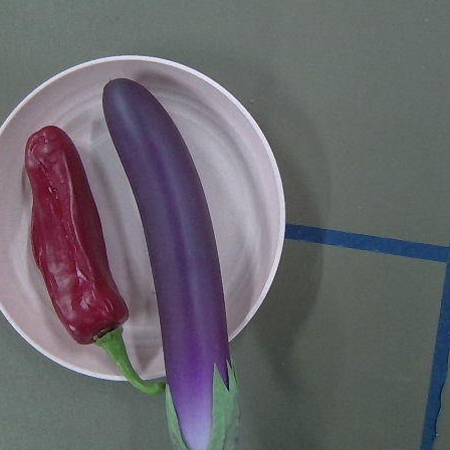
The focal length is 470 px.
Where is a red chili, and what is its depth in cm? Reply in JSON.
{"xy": [66, 240], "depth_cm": 28.1}
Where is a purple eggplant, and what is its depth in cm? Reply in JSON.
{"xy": [177, 259], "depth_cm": 25.8}
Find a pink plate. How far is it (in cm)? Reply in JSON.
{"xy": [243, 169], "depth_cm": 29.9}
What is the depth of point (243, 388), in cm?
30.6
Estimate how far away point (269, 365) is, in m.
0.305
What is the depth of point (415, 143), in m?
0.296
